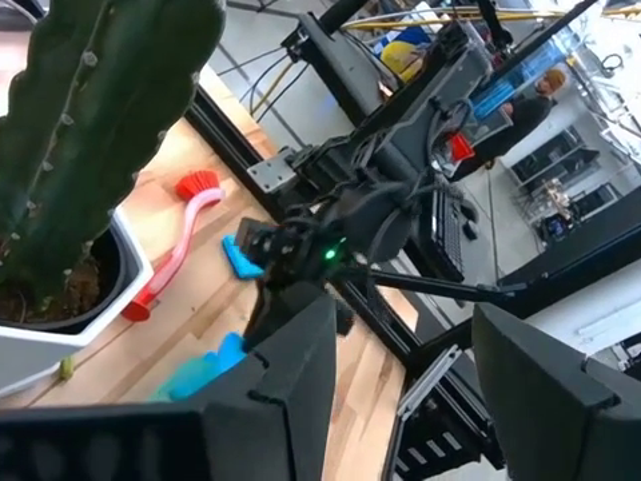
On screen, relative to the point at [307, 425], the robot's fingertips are higher.
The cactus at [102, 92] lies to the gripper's left.
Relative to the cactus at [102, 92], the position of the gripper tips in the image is lower.
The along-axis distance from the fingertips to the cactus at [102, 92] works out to 9.5 cm.
